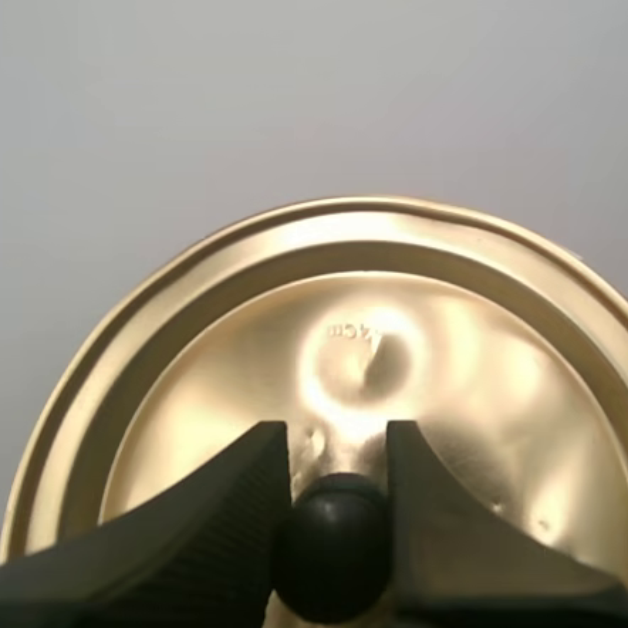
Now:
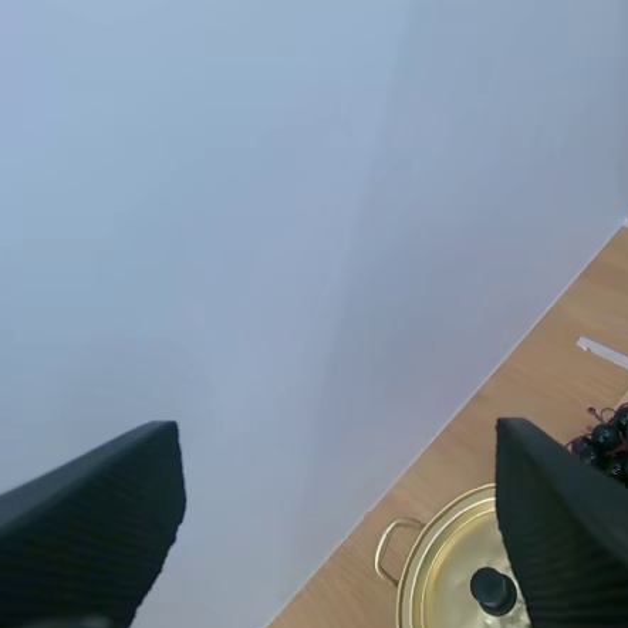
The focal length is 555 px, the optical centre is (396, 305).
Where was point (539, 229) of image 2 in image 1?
out of view
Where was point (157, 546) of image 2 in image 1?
on the gripper
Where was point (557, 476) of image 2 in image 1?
on the gripper
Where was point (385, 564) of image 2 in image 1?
out of view
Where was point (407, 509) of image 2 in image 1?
out of view
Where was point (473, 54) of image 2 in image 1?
out of view
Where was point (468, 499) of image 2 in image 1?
out of view
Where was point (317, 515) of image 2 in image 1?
out of view
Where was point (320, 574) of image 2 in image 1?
out of view
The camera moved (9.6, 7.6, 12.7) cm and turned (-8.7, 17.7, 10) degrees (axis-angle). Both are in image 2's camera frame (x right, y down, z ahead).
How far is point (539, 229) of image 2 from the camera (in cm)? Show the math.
In image 1: out of view, so can't triangulate
Estimated depth ≈ 55.9 cm
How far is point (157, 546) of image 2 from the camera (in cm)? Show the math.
In image 1: it moves with the camera, so can't triangulate
Estimated depth ≈ 10.6 cm
